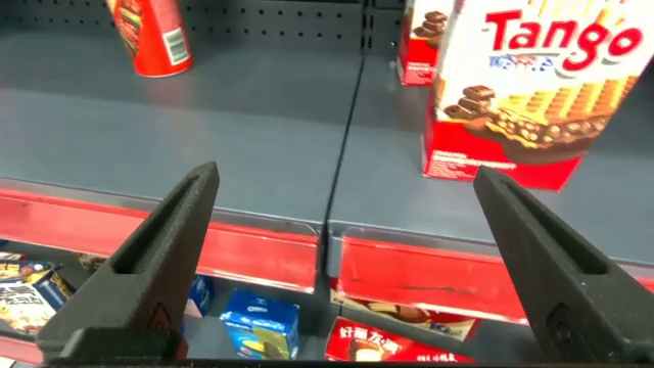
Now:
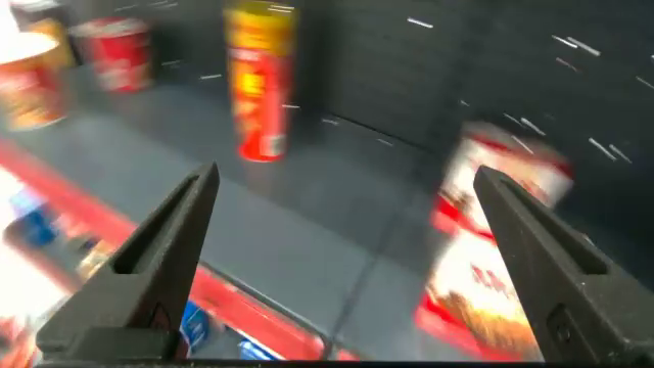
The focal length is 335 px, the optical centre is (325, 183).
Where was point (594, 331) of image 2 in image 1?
on the gripper
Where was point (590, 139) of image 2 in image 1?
out of view
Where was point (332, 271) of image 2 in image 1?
[299, 154]
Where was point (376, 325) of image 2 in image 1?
[375, 191]
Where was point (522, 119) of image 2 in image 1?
out of view
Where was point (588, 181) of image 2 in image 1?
out of view
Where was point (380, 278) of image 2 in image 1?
[361, 145]
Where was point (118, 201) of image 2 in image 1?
out of view
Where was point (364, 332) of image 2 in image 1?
[363, 202]
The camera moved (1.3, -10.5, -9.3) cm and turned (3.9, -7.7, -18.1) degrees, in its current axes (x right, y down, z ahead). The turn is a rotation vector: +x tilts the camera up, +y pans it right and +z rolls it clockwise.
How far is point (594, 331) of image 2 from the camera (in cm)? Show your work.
Same point in image 1: it moves with the camera, so can't triangulate
Depth by eye ≈ 6.8 cm
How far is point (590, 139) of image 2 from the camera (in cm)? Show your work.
Same point in image 1: out of view, so can't triangulate
Depth by eye ≈ 41.7 cm
